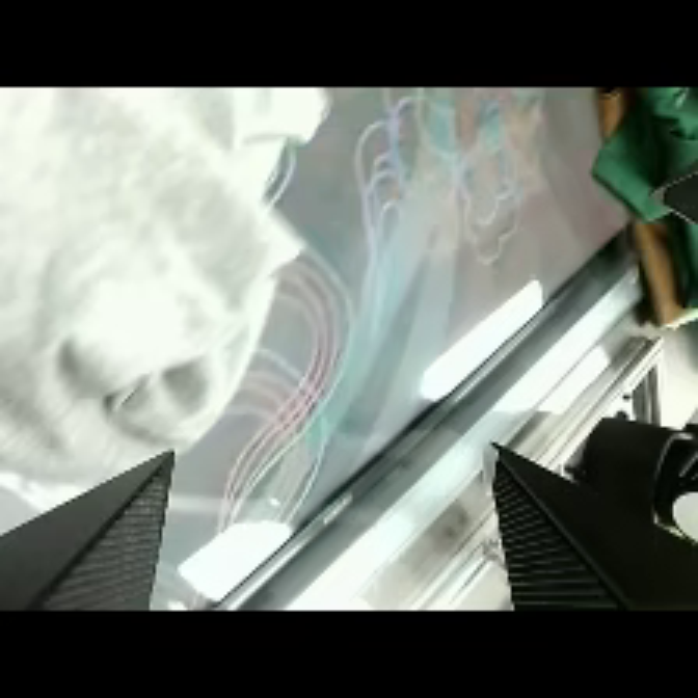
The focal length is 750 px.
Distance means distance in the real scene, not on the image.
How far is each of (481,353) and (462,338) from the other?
0.033 m

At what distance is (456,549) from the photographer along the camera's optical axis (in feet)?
2.019

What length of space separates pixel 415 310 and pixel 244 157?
19.6 cm

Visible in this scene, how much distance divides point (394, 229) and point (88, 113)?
242 mm

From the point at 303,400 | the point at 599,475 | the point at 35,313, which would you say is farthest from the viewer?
the point at 599,475

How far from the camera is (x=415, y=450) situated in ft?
1.909

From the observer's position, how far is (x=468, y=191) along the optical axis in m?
0.600

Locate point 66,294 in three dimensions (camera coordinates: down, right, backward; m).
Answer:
(-0.033, -0.128, -0.370)

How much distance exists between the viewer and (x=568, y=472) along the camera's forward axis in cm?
71.3

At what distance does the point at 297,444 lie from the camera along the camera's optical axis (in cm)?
50.3

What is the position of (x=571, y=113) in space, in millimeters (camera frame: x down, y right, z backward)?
(-229, 228, -692)

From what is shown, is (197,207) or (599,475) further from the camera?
(599,475)

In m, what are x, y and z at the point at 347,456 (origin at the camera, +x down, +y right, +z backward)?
(0.069, 0.016, -0.540)

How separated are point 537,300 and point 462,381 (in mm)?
128

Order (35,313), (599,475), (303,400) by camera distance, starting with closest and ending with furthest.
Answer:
(35,313) → (303,400) → (599,475)

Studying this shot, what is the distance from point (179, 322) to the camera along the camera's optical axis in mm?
415

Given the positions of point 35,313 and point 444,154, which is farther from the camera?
point 444,154

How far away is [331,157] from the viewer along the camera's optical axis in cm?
49.0

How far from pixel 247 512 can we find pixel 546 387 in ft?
1.099

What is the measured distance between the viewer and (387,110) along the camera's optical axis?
0.523m

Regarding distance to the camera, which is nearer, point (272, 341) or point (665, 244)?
point (272, 341)

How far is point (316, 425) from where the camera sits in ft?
1.685

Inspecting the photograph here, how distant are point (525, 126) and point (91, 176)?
0.408m
